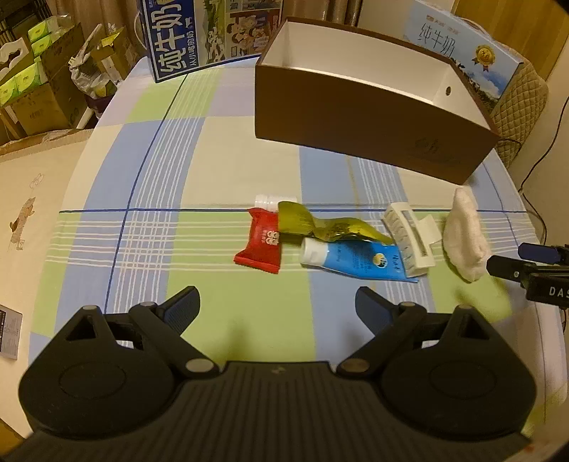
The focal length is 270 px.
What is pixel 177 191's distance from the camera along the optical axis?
315 millimetres

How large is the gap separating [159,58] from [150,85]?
0.06 metres

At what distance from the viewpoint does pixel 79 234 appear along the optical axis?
27.4 cm

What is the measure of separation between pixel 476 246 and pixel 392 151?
0.576 feet

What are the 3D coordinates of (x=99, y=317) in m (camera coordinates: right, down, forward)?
(-0.063, 0.032, 0.074)

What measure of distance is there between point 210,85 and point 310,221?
353 mm

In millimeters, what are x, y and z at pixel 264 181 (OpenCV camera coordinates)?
(-18, -56, 331)

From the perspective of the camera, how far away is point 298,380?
0.06 meters

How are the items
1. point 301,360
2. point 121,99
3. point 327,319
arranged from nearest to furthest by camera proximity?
point 301,360 < point 327,319 < point 121,99

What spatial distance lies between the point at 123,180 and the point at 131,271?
5.37 inches

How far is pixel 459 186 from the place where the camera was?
35.7cm

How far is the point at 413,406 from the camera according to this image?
42 millimetres

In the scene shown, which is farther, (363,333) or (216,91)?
(216,91)

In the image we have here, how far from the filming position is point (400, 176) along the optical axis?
0.35 meters

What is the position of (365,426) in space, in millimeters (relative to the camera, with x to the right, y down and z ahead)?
(17, 40, 40)

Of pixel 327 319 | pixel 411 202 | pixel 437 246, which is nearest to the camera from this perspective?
pixel 327 319

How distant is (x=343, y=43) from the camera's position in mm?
411

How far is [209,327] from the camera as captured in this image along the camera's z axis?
0.24m

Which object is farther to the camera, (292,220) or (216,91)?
(216,91)

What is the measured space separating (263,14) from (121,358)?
1.905 ft

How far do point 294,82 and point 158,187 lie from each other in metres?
0.21

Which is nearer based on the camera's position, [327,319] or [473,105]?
[327,319]

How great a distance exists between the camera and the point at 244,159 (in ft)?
1.13
